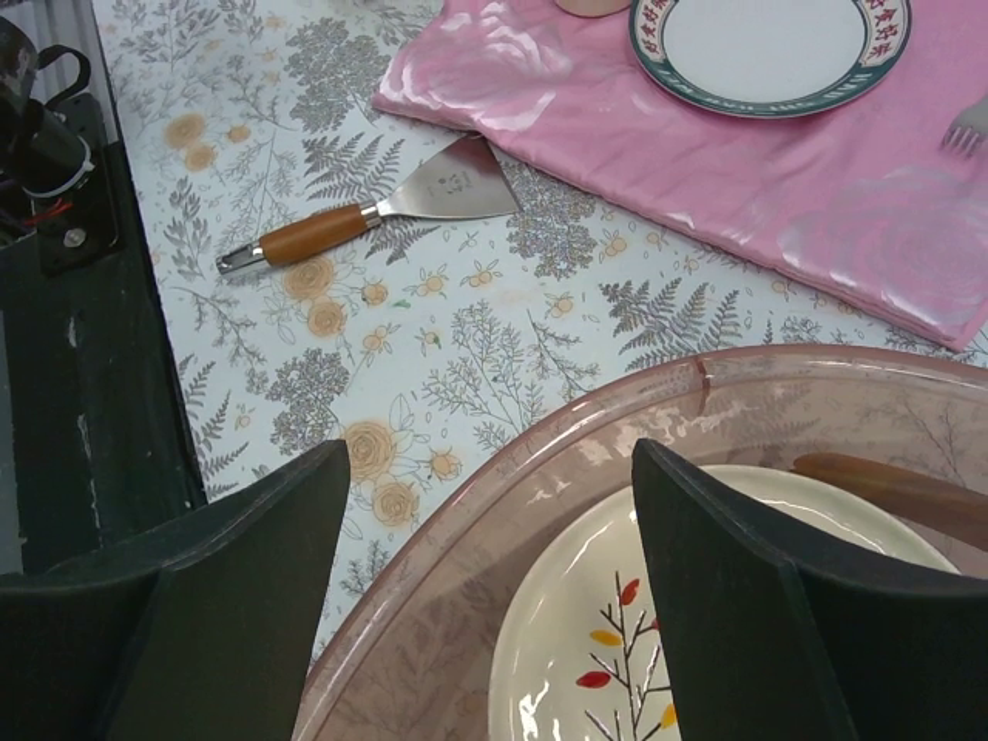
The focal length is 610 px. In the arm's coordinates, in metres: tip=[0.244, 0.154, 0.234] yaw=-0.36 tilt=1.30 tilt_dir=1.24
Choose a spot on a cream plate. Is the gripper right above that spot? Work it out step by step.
Cream plate: at (581, 605)
Where the gripper would land: (527, 532)
Offset right in the picture ≈ 0.020 m
Offset up in the picture ≈ -0.025 m
Picture right, in the arm's axes = (cos(yaw), sin(yaw)) = (cos(-0.36), sin(-0.36)) = (0.936, -0.352)
Picture up, in the arm's axes = (-sin(yaw), cos(yaw)) = (0.352, 0.936)
Move = offset right × picture right + offset up × picture up = 0.020 × (0.936, -0.352) + (-0.025) × (0.352, 0.936) = (0.010, -0.030) m
Goal = tip + move = (0.244, 0.154) + (0.010, -0.030) = (0.254, 0.124) m
Distance to move = √(0.010² + (-0.030)²) = 0.032 m
Lined up (within 0.02 m)? 0.032 ≥ 0.02, so no
